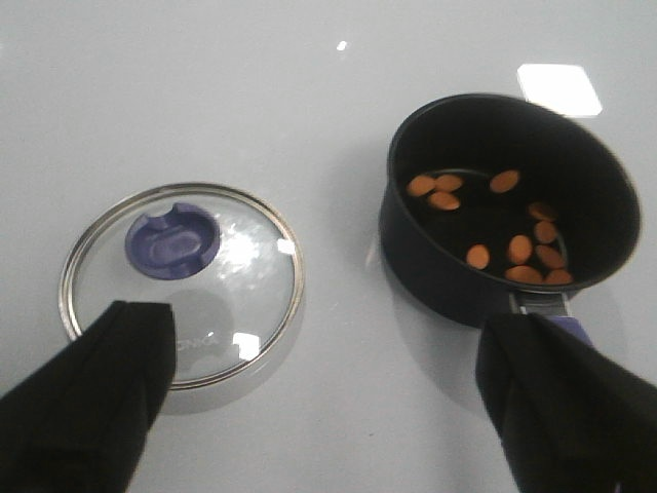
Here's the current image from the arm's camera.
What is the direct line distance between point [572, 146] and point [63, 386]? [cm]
38.2 centimetres

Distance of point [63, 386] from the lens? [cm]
8.0 centimetres

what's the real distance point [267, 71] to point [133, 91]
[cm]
13.2 centimetres

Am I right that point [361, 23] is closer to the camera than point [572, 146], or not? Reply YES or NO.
NO

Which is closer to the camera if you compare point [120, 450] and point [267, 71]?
point [120, 450]

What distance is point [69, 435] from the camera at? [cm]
7.1 centimetres

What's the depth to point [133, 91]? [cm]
49.0 centimetres

